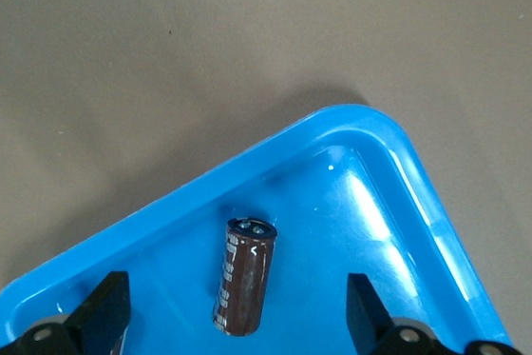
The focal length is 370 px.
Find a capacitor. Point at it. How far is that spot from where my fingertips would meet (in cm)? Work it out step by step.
Where the fingertips would meet: at (238, 292), depth: about 16.4 cm
Capacitor: at (244, 276), depth: about 19.7 cm
Ahead = object depth - fingertip depth = 19.7 - 16.4 = 3.3 cm
Right of the fingertips: about 0.1 cm
Down from the fingertips: about 0.4 cm
Distance = sqrt(ahead^2 + right^2 + down^2) = sqrt(3.3^2 + 0.1^2 + 0.4^2) = 3.3 cm
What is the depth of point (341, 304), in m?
0.23
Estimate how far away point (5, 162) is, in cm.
22.6
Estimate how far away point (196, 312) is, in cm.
23.7
